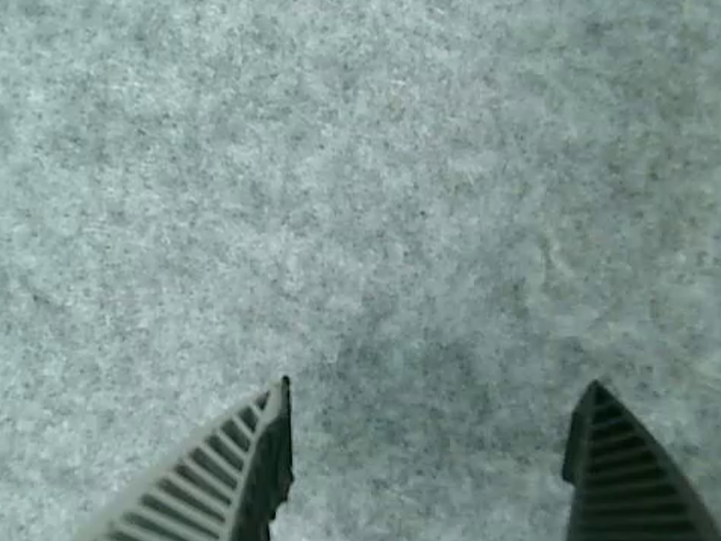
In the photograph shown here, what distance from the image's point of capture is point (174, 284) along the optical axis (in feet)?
0.484

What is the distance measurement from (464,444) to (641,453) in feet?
0.155

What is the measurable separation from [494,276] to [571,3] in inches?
2.39

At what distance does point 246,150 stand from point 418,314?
0.051 meters

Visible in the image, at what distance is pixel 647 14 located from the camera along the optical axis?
15.1cm

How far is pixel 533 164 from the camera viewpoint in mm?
148

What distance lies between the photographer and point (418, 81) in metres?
0.150

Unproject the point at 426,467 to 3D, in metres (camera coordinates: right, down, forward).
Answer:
(0.014, 0.042, 0.144)

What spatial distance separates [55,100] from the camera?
15.0 centimetres

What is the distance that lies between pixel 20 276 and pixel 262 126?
61 millimetres

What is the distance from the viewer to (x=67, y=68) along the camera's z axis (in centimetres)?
15.1

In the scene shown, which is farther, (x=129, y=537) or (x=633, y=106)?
(x=633, y=106)

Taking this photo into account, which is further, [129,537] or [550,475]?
[550,475]

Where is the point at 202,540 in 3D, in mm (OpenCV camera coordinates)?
(-21, 35, 88)

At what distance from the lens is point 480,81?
15.0 cm

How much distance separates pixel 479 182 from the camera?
0.148m

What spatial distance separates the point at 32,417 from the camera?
14.6 cm

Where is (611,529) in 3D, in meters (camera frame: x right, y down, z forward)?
(0.033, 0.034, 0.089)

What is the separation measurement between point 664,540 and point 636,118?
0.309 feet

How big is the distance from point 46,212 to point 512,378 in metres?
0.106

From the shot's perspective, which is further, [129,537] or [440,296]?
[440,296]
